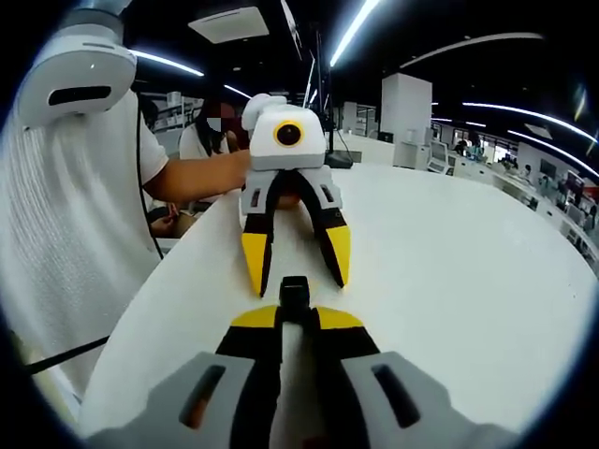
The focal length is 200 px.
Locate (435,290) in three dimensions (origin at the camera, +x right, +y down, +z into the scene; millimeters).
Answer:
(123, 61, 137)

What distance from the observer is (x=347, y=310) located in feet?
0.429

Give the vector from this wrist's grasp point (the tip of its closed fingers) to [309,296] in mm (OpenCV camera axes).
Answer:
(-4, -1, 8)

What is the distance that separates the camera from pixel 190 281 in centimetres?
15.1

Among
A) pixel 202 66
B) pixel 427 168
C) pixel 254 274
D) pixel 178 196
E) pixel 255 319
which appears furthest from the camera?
pixel 202 66

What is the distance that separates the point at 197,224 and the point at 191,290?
0.122 metres

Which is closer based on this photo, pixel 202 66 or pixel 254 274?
pixel 254 274

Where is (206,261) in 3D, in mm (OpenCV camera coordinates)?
(-92, 39, 176)

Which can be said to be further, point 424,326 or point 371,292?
point 371,292

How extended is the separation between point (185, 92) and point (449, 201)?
6.100 m

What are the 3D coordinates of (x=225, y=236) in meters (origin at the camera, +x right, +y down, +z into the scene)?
(-0.087, 0.016, 0.218)

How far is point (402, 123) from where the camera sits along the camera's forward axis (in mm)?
3629

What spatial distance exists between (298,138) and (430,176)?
1.940 feet

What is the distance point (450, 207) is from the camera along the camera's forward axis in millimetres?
311

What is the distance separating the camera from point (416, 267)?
16.6cm

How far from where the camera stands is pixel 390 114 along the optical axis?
3.920 meters

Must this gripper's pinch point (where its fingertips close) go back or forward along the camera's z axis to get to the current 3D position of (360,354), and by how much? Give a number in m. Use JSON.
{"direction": "back", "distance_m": 0.066}

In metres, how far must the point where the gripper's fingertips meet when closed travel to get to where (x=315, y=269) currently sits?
0.045

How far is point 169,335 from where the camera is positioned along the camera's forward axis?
0.099 metres

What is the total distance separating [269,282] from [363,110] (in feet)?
20.369

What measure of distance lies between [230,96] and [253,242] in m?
6.185

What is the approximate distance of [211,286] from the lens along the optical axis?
0.147 metres

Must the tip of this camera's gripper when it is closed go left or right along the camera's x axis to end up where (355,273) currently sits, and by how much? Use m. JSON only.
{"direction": "right", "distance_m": 0.039}

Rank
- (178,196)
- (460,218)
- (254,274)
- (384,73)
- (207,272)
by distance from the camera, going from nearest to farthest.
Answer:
(254,274), (207,272), (460,218), (178,196), (384,73)

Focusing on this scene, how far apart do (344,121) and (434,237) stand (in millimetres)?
6004

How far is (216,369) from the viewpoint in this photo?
5.0 centimetres

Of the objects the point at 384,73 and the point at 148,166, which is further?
the point at 384,73
